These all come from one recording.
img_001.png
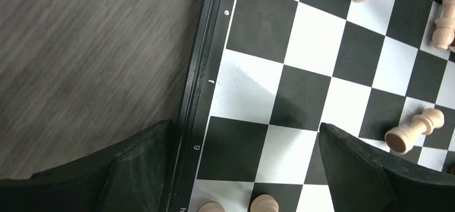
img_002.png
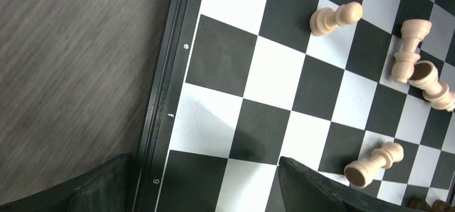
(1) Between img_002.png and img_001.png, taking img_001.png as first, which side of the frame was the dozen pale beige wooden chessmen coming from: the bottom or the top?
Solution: the top
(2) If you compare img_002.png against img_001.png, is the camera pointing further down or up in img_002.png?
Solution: up
